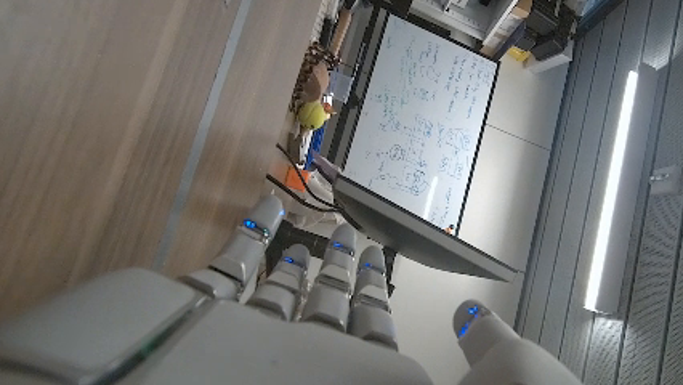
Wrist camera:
| distance from camera to the point at (374,56) | 2.23m |
| measured depth of the point at (670,58) | 1.67m |
| the point at (129,244) distance from lens | 0.23m |
| depth reading for the point at (411,310) | 2.22m |
| viewer distance to the point at (436,358) | 2.18m |
